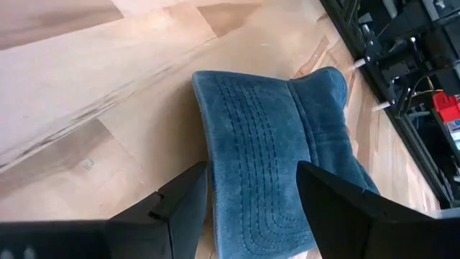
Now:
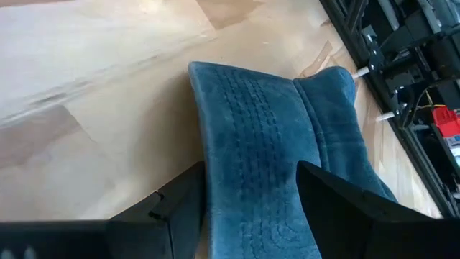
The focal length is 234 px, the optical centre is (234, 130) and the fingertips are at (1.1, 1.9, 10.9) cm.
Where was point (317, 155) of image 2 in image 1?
[307, 153]
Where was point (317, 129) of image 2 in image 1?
[307, 129]
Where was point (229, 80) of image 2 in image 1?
[228, 89]
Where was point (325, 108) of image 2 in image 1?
[315, 110]
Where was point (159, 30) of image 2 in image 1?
[168, 44]
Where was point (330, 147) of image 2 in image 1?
[319, 146]
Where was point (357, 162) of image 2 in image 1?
[343, 158]
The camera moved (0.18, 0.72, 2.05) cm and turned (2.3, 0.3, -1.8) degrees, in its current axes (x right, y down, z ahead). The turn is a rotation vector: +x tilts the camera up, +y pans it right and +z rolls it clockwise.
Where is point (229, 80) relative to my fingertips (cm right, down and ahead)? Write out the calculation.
In image 1: (228, 89)
Lens distortion: small
With the camera's turn undone = (228, 89) rotated by (-2.3, -0.3, 1.8) degrees = (228, 98)
Parallax in y = 98 - 80 = 18 px
Pixels from centre = 98 - 130 = -32 px
Depth = (focal length * move down - pixels from centre * move ahead) / parallax = (234 * 0.72 - (-32) * 2.05) / 18 = (168.48 - (-65.6)) / 18 = 234.08 / 18 = 13.0 cm
Right of the camera = (x - centre x) * depth / focal length = (229 - 234) * 13.0 / 234 = -0.3 cm
Down from the camera = (y - centre y) * depth / focal length = (80 - 130) * 13.0 / 234 = -2.8 cm
From the fingertips = (right, down, depth) - fingertips = (-0.3, -2.8, 13.0) - (1.1, 1.9, 10.9) = (-1.4, -4.7, 2.1) cm
Is that point where the fingertips would close? no
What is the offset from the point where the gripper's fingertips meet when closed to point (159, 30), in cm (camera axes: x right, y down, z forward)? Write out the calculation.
In image 1: (168, 44)
Lens distortion: small
With the camera's turn undone = (168, 44) rotated by (-2.3, -0.3, 1.8) degrees = (170, 52)
Parallax in y = 52 - 30 = 22 px
Pixels from centre = 52 - 130 = -78 px
Depth = (focal length * move down - pixels from centre * move ahead) / parallax = (234 * 0.72 - (-78) * 2.05) / 22 = (168.48 - (-159.9)) / 22 = 328.38 / 22 = 14.9 cm
Right of the camera = (x - centre x) * depth / focal length = (159 - 234) * 14.9 / 234 = -4.8 cm
Down from the camera = (y - centre y) * depth / focal length = (30 - 130) * 14.9 / 234 = -6.4 cm
From the fingertips = (right, down, depth) - fingertips = (-4.8, -6.4, 14.9) - (1.1, 1.9, 10.9) = (-5.9, -8.3, 4.0) cm
Is that point where the fingertips would close? no
